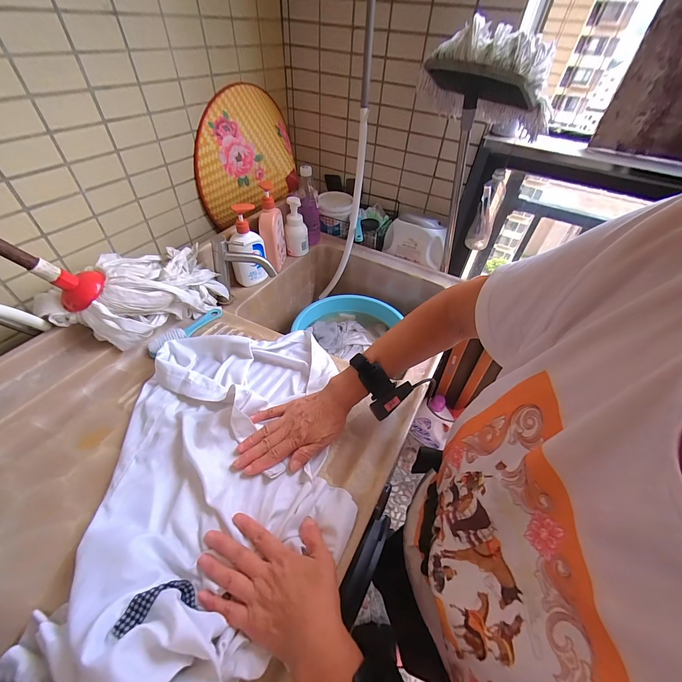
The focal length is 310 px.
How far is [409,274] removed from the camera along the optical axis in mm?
939

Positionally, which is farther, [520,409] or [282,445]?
[282,445]

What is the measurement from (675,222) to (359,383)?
0.339m

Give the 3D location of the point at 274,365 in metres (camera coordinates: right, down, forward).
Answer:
(-0.123, 0.045, 0.571)

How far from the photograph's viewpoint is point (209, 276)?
2.262 feet

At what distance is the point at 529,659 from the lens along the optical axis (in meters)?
0.192

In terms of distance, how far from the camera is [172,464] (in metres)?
0.430

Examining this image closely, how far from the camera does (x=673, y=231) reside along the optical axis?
0.187m

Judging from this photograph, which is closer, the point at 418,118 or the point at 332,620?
the point at 332,620

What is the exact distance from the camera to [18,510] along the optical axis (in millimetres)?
404

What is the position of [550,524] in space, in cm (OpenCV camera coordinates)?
(14.6, 12.7, 21.4)

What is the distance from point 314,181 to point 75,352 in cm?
87.6

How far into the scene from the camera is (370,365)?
43.6 centimetres

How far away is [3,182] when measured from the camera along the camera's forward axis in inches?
20.26

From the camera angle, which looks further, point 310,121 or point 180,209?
point 310,121

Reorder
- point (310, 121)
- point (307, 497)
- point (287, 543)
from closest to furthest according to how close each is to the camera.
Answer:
1. point (287, 543)
2. point (307, 497)
3. point (310, 121)

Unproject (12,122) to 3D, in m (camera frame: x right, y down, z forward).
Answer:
(-0.539, -0.358, 0.506)

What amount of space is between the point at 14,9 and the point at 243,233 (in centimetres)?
45.5

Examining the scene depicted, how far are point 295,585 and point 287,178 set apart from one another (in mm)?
948

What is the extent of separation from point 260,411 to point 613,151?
3.263ft

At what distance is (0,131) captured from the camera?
49.8cm

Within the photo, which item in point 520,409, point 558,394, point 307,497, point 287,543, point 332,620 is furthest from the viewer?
point 307,497

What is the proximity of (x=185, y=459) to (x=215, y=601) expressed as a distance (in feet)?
0.585
